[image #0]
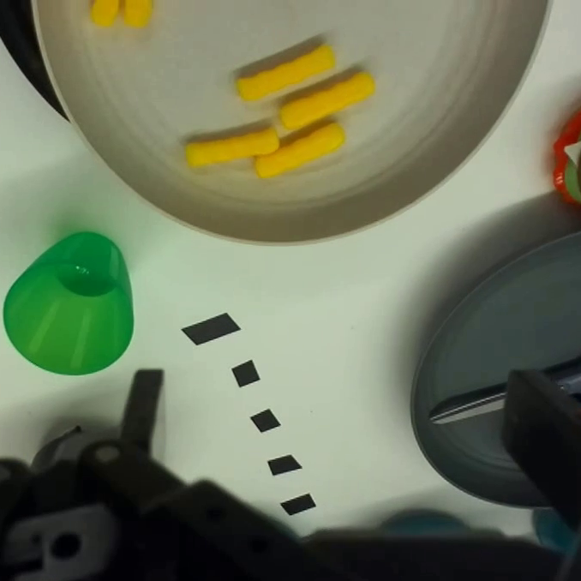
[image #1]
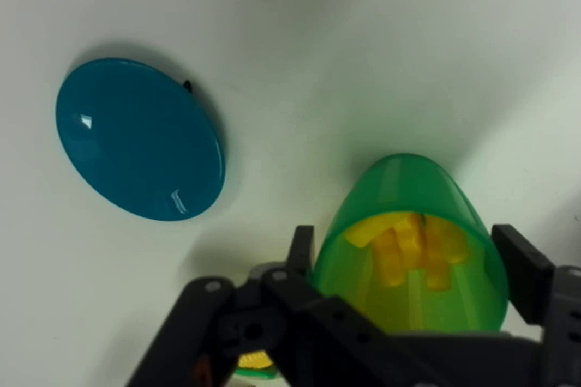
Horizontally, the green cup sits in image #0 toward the left.
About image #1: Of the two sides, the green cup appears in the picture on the right.
